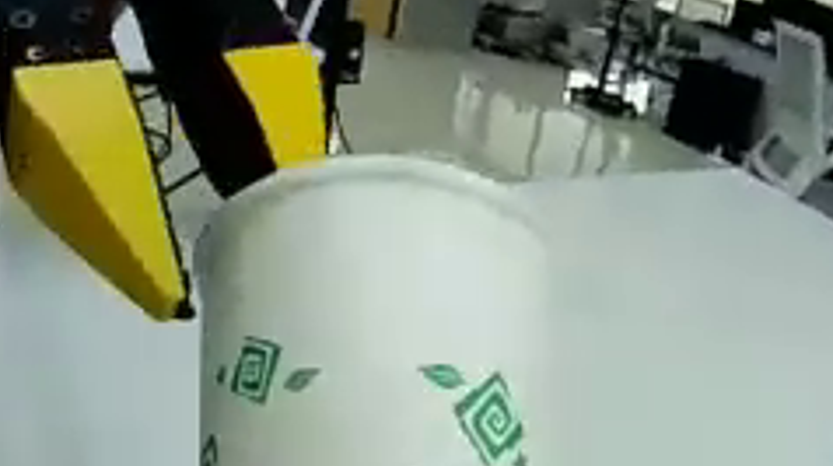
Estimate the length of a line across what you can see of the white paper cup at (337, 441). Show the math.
Actual span ~ 4.9 cm
Opposite edges: (203, 443), (532, 439)
Apparent span = sqrt((532 - 203)**2 + (443 - 439)**2) = 329 px
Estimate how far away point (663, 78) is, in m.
4.841
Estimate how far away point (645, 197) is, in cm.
91.3
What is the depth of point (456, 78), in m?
4.535
